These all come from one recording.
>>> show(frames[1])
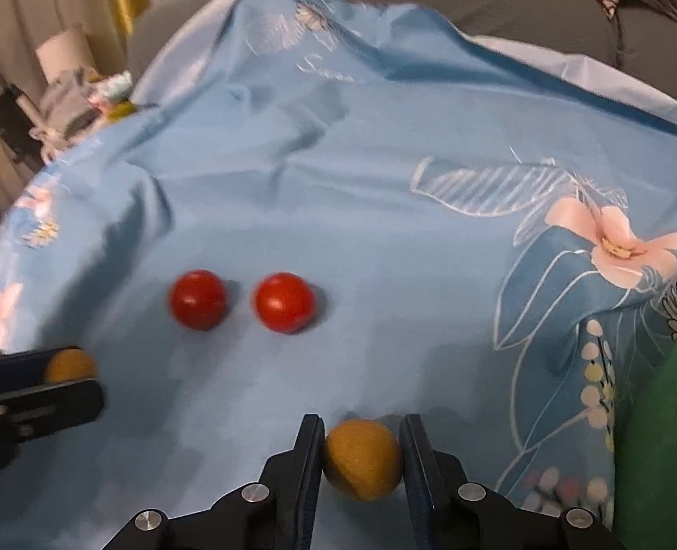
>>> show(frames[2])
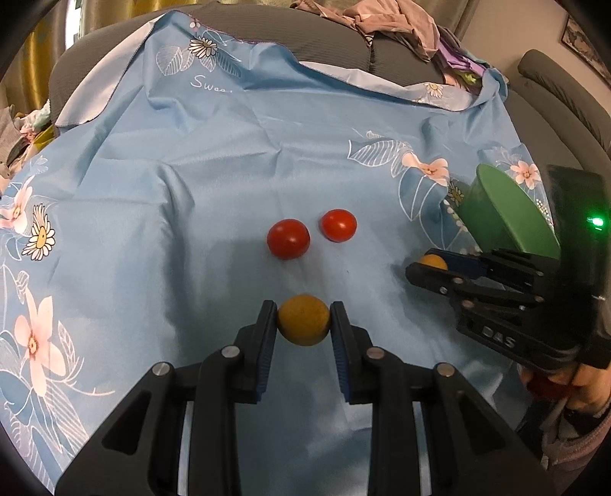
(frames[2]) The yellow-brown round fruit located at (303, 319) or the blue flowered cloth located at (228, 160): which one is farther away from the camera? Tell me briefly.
The blue flowered cloth is farther.

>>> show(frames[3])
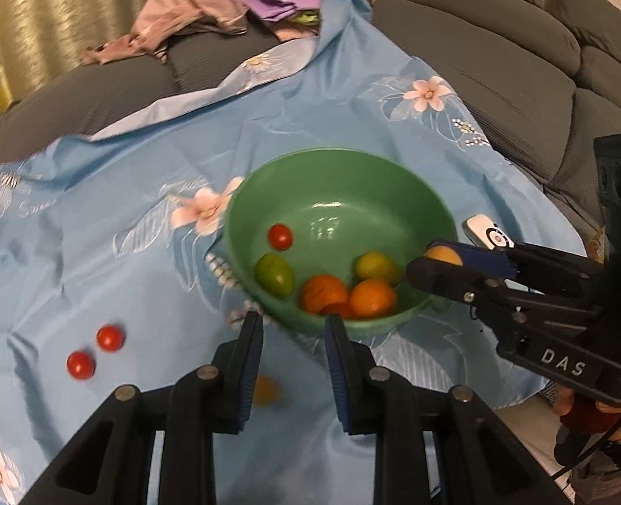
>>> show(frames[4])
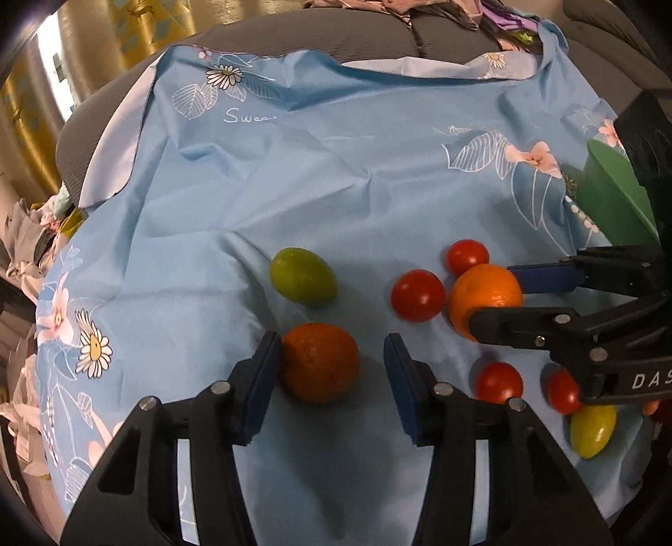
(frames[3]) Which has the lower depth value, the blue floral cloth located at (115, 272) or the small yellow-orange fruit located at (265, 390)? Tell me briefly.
The small yellow-orange fruit is closer to the camera.

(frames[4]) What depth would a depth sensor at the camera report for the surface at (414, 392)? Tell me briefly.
Maybe 0.08 meters.

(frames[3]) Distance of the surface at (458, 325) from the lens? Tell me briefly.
The surface at (458, 325) sits about 0.24 meters away.

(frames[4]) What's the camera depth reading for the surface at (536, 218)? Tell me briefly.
Close to 0.19 meters.

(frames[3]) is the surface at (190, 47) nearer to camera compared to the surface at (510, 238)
No.

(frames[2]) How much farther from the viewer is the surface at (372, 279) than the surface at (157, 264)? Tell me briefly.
by 0.07 meters

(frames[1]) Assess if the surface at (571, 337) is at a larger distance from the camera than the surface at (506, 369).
No.

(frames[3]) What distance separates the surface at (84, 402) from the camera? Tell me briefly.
Close to 0.18 meters.

